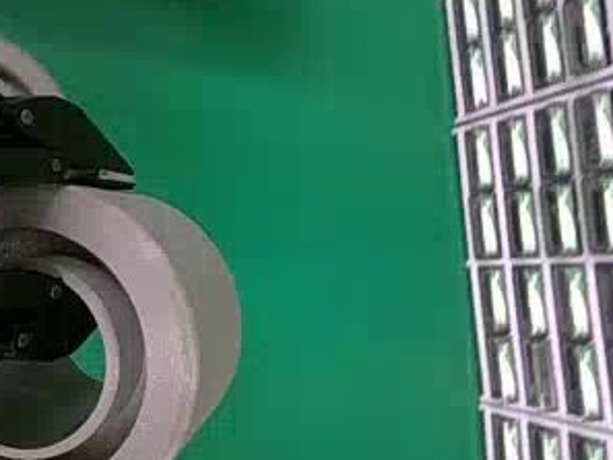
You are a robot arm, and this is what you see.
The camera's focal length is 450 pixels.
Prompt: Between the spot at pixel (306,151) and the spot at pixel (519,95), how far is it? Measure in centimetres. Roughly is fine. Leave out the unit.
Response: 25

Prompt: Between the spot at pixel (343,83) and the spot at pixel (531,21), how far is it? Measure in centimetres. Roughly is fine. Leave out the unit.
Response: 21

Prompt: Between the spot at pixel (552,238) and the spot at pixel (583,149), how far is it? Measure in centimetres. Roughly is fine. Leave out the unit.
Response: 9

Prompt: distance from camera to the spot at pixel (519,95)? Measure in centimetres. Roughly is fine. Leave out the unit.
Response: 48

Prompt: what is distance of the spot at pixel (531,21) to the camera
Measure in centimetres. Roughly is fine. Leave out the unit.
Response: 46

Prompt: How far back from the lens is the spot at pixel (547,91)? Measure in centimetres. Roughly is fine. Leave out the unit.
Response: 45

